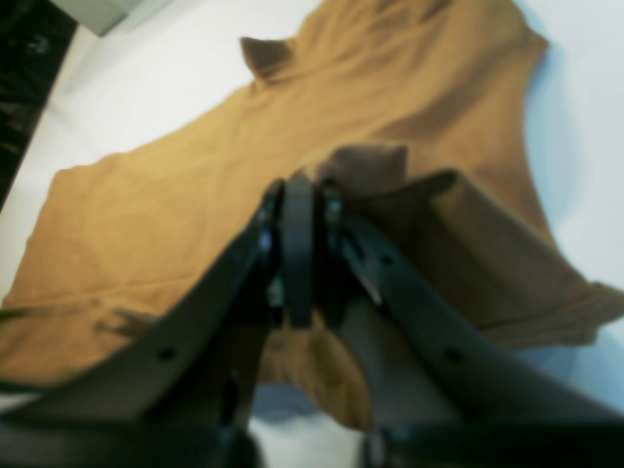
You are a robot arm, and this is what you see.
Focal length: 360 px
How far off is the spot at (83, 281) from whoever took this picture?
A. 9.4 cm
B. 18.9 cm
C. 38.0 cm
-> C
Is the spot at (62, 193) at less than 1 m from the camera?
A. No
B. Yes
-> B
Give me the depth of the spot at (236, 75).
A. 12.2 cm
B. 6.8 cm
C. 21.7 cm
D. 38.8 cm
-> D
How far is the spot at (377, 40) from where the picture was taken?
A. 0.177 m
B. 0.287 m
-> B
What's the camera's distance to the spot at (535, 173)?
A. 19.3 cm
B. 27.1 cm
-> A
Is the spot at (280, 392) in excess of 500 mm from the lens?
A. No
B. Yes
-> A
